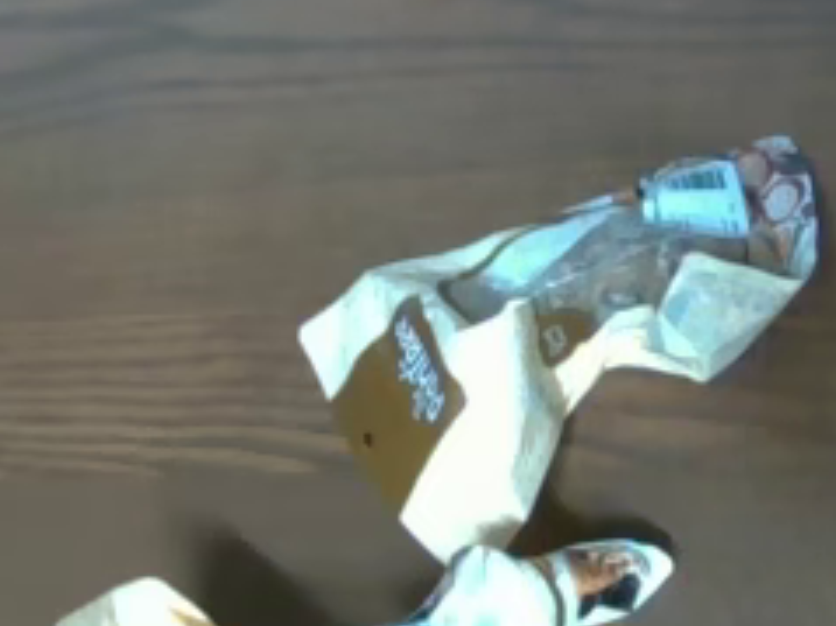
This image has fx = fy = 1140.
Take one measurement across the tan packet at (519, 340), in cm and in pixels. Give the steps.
Real span: about 21.8 cm
Edge pixels: (363, 466), (772, 138)
Apparent span = sqrt((772 - 363)^2 + (466 - 138)^2) = 524 px
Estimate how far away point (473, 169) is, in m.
0.52
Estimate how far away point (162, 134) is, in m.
0.58
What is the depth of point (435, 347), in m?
0.44
